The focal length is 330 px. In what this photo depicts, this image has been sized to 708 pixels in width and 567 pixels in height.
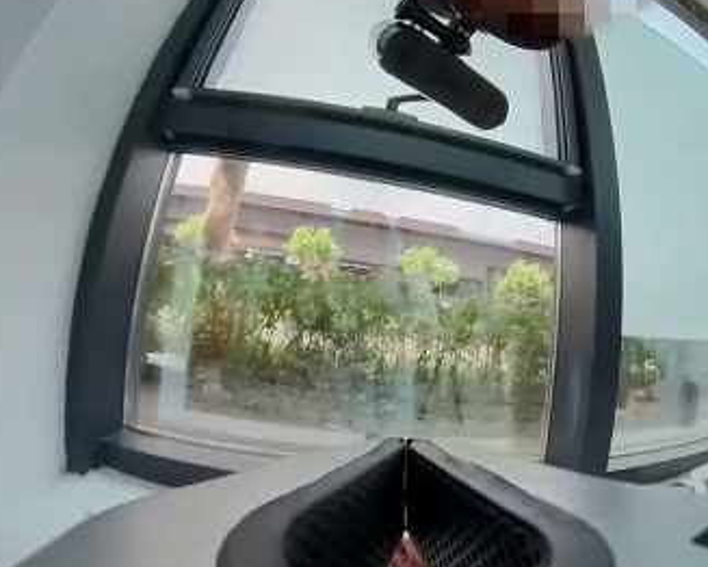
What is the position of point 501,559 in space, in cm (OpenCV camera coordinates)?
(3.1, 6.2, 5.5)

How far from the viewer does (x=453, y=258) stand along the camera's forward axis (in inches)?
25.49

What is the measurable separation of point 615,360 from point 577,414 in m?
0.132

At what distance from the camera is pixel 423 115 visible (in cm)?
62.6

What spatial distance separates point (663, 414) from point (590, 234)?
0.590 m

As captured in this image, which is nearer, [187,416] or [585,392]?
[585,392]

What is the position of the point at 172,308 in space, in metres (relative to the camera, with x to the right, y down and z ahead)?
(-0.359, 0.049, 0.616)

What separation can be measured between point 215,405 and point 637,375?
976 millimetres

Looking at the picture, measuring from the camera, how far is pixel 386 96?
63.0 centimetres

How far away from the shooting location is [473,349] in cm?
63.1

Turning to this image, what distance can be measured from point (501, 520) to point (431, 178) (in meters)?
0.622

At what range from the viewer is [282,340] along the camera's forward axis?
2.030 ft

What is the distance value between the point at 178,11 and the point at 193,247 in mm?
497

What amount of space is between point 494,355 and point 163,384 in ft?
2.201

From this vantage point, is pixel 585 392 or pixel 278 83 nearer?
pixel 585 392

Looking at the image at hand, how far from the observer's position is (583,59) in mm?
594

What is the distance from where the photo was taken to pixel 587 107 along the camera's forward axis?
1.887 ft

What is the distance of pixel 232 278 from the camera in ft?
2.055

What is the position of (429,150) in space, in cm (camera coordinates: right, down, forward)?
(14.1, -25.7, 58.6)

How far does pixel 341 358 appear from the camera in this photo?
2.033ft
